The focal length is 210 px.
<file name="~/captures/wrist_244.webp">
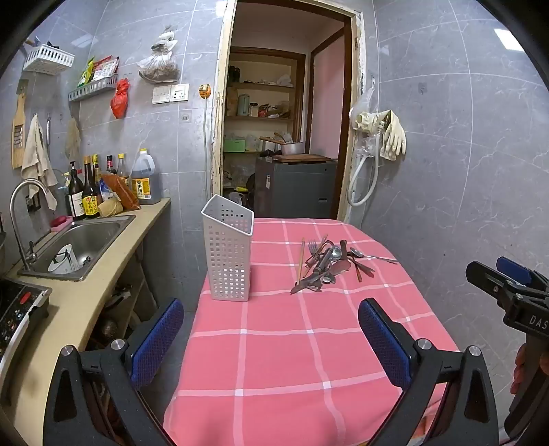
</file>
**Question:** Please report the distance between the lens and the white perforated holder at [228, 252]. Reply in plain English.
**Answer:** About 327 mm.

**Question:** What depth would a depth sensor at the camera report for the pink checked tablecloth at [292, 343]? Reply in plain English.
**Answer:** I'd say 284 mm.

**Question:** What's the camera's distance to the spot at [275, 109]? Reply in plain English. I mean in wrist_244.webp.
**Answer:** 1978 mm, roughly.

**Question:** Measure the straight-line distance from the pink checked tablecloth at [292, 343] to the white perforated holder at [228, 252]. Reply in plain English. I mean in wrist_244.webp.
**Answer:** My estimate is 170 mm.

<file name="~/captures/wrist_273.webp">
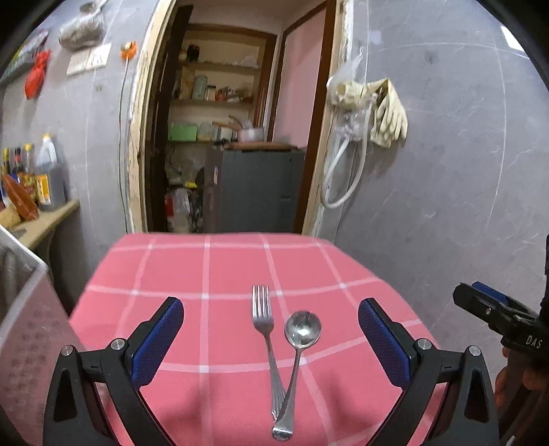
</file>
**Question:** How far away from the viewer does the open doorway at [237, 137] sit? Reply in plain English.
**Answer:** I'd estimate 1327 mm.

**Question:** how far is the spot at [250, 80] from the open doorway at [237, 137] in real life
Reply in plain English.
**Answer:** About 885 mm apart.

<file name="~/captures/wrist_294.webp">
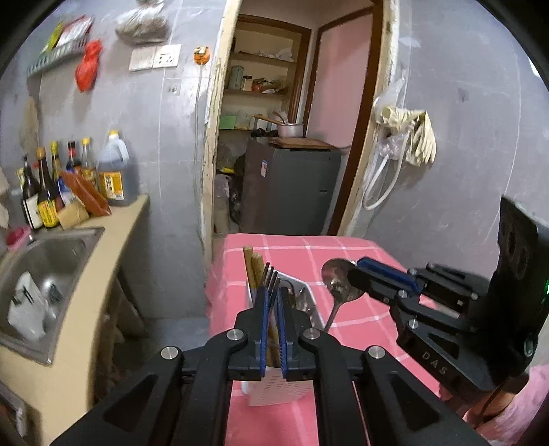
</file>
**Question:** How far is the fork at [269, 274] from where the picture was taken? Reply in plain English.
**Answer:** Maybe 139 mm.

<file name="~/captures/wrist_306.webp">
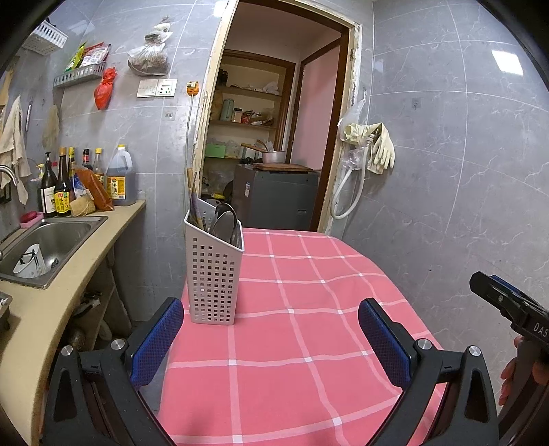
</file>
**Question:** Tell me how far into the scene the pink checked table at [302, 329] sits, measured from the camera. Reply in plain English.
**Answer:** It's about 316 mm away.

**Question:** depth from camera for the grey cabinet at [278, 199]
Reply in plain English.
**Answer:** Depth: 1422 mm.

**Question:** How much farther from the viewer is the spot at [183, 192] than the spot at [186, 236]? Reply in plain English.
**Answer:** 623 mm, approximately.

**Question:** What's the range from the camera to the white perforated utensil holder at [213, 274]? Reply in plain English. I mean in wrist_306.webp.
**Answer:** Somewhere near 268 mm.

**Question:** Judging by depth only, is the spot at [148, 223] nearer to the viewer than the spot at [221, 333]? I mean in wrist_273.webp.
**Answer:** no

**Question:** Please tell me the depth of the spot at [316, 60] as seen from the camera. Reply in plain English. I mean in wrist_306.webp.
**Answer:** It's about 1394 mm away.

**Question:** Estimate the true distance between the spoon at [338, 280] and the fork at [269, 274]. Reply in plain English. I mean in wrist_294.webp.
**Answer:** My estimate is 67 mm.

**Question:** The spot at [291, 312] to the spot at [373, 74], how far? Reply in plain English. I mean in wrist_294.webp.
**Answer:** They're about 1120 mm apart.

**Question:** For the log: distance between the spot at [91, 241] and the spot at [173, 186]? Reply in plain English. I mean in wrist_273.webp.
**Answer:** That's roughly 1195 mm.

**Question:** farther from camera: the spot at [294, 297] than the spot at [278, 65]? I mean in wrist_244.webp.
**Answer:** no

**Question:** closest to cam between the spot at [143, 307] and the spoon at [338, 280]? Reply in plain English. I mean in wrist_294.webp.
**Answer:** That would be the spoon at [338, 280].

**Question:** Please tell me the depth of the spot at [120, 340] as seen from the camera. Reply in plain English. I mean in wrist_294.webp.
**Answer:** Estimated at 811 mm.

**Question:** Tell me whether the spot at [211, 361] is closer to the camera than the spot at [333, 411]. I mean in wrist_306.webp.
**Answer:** no

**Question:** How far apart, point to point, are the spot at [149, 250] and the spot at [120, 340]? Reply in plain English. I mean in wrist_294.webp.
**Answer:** Estimated: 563 mm.

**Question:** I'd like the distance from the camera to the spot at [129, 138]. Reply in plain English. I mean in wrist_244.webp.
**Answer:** That's 741 mm.

